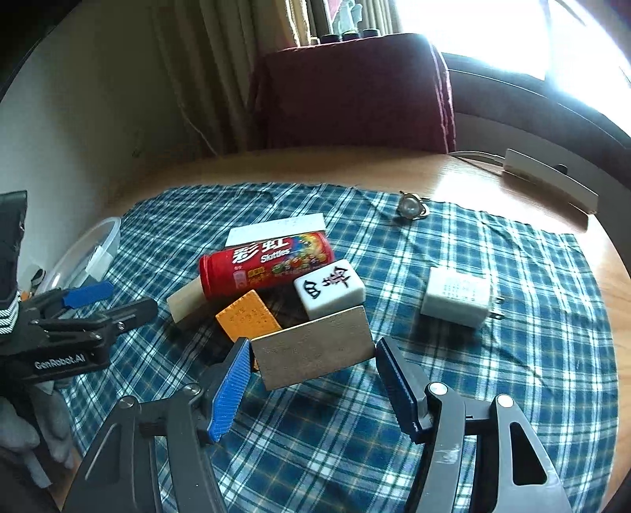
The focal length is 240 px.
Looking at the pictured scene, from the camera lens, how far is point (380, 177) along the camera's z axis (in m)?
0.292

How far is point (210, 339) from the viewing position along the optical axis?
0.524 feet

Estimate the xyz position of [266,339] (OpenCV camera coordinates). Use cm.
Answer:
(-2.4, 2.9, 11.1)

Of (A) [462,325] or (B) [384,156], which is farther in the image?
(B) [384,156]

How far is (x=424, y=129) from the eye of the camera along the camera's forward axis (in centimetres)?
33.8

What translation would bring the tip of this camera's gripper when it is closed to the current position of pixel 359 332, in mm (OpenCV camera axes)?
(20, -10, -13)

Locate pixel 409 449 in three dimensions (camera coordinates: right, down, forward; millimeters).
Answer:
(48, 88, 95)

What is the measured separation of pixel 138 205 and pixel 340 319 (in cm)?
52.3

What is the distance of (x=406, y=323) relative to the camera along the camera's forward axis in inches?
5.76

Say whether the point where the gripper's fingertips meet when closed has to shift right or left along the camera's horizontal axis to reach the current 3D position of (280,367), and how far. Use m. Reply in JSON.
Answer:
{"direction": "left", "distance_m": 0.018}

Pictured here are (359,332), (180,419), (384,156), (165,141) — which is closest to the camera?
(180,419)

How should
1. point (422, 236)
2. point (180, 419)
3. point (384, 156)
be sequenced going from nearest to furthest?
1. point (180, 419)
2. point (422, 236)
3. point (384, 156)

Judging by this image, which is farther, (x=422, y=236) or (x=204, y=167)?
(x=204, y=167)

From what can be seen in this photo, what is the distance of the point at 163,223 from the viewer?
0.998ft

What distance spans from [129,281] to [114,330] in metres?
0.156

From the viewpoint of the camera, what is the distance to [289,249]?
160 millimetres

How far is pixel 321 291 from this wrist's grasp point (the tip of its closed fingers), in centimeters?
3.5

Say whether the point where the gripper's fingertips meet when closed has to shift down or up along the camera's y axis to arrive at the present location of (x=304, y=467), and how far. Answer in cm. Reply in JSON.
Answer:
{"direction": "down", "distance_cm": 6.1}

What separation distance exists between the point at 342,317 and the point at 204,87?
0.836m

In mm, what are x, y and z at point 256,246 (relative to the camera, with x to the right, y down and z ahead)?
(-41, -21, 159)

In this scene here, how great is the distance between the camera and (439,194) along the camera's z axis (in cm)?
25.0

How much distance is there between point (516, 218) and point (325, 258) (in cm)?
23.3

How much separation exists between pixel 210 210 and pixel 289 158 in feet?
0.595

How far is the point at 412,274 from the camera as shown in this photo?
0.173 metres

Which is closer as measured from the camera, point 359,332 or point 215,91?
point 359,332

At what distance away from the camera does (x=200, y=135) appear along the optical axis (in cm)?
64.4

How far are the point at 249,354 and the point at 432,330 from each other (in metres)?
0.110
